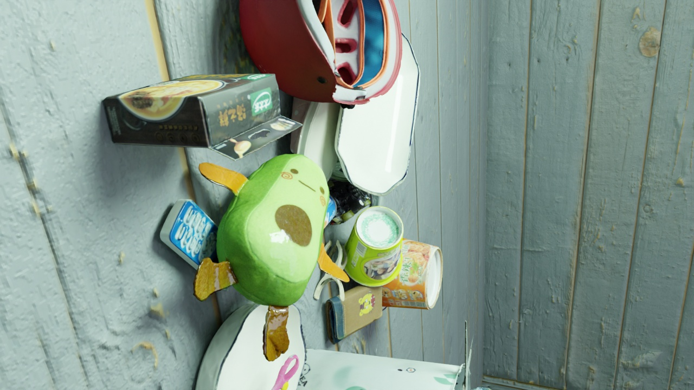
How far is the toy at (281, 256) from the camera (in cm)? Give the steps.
Edge pixels: (273, 157), (273, 361)
Real size ≈ 22.7 cm
Size in the image = 361 − 157 = 204 px
Focal length ≈ 500 px
Distance = focal length × real size / size in the image = 500 × 22.7 / 204 = 55.6 cm
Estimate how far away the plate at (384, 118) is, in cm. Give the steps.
Edge pixels: (402, 35), (375, 195)
Real size ≈ 24.6 cm
Size in the image = √((402 − 375)² + (195 − 35)²) = 162 px
Distance = focal length × real size / size in the image = 500 × 24.6 / 162 = 75.9 cm
